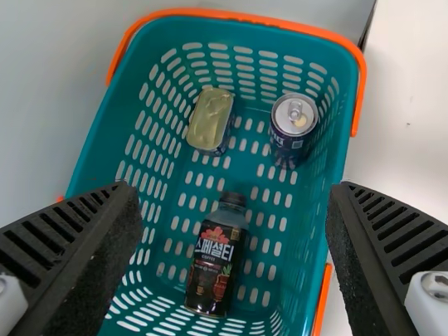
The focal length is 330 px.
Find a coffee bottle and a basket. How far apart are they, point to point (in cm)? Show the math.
Coffee bottle: pixel (214, 265), depth ~ 41.3 cm
Basket: pixel (240, 19), depth ~ 37.9 cm
Gap in the image plane ~ 30.2 cm
Depth gap = 41.3 - 37.9 = 3.4 cm
Distance = sqrt(gap in the image plane**2 + depth gap**2) = sqrt(30.2**2 + 3.4**2) = 30.4 cm
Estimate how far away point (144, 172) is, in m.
0.43
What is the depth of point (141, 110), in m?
0.40
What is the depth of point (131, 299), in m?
0.40
